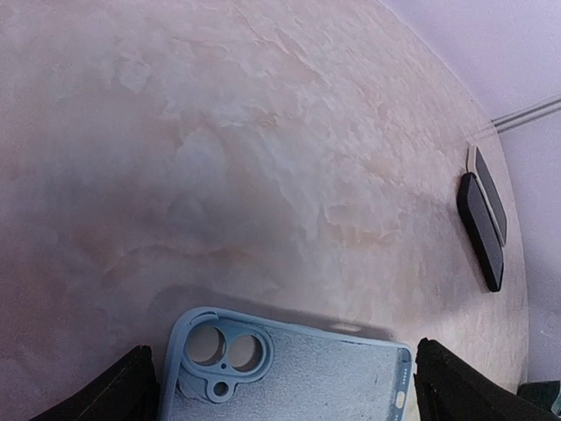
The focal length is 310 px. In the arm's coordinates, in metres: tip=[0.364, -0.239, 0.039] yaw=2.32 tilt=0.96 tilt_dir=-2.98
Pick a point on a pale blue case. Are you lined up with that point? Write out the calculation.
Pale blue case: pixel (312, 374)
Spot straight below the gripper: (239, 353)
Offset right in the picture ≈ 0.039 m
Offset up in the picture ≈ -0.015 m
Picture right, in the arm's axes = (cos(yaw), sin(yaw)) = (cos(2.32), sin(2.32)) = (-0.681, 0.732)
Picture up, in the arm's axes = (-sin(yaw), cos(yaw)) = (-0.732, -0.681)
Move = offset right × picture right + offset up × picture up = 0.039 × (-0.681, 0.732) + (-0.015) × (-0.732, -0.681) = (-0.016, 0.039) m
New position = tip + move = (0.364, -0.239) + (-0.016, 0.039) = (0.348, -0.200) m
Length of the move = √((-0.016)² + 0.039²) = 0.042 m
Lined up (within 0.02 m)? 0.042 ≥ 0.02, so no
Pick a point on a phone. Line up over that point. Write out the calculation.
Phone: pixel (476, 162)
Spot straight below the gripper: (239, 353)
Offset right in the picture ≈ 0.338 m
Offset up in the picture ≈ 0.180 m
Picture right, in the arm's axes = (cos(yaw), sin(yaw)) = (cos(2.32), sin(2.32)) = (-0.681, 0.732)
Picture up, in the arm's axes = (-sin(yaw), cos(yaw)) = (-0.732, -0.681)
Move = offset right × picture right + offset up × picture up = 0.338 × (-0.681, 0.732) + 0.180 × (-0.732, -0.681) = (-0.362, 0.125) m
New position = tip + move = (0.364, -0.239) + (-0.362, 0.125) = (0.002, -0.114) m
Length of the move = √((-0.362)² + 0.125²) = 0.383 m
Lined up to begin with (within 0.02 m)? 0.383 ≥ 0.02, so no
